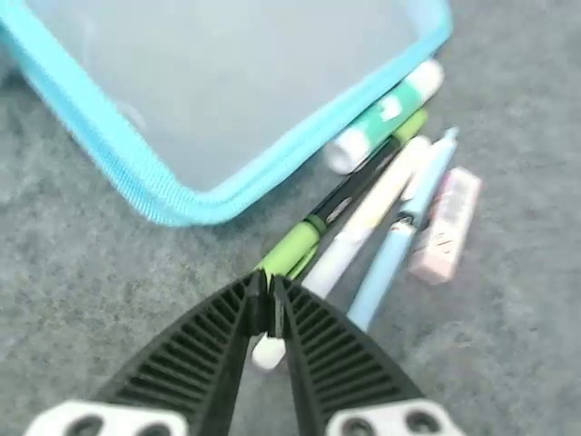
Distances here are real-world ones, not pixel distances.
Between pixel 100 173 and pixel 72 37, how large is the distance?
0.07m

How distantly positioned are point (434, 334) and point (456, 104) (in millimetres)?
135

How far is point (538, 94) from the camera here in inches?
10.61

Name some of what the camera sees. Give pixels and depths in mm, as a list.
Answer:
- pouch [227, 82]: 199 mm
- pens [359, 218]: 190 mm

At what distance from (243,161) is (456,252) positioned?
10.9cm

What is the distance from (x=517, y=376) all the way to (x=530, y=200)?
3.90 inches

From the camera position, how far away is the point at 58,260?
154 mm

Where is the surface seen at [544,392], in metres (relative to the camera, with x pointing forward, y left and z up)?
(0.198, -0.119, -0.084)

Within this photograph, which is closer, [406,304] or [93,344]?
[93,344]

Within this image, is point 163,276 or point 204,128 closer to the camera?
point 163,276

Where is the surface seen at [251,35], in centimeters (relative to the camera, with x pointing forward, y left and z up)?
(21.2, 2.5, 9.4)

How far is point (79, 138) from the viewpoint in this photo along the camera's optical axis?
15.8cm

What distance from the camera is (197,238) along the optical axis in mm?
171

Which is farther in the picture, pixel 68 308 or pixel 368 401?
pixel 68 308

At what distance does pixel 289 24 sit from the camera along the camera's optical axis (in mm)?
222

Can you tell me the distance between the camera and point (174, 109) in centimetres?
18.6

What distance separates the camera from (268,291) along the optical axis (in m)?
0.13

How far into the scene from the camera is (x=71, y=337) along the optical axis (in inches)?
5.80
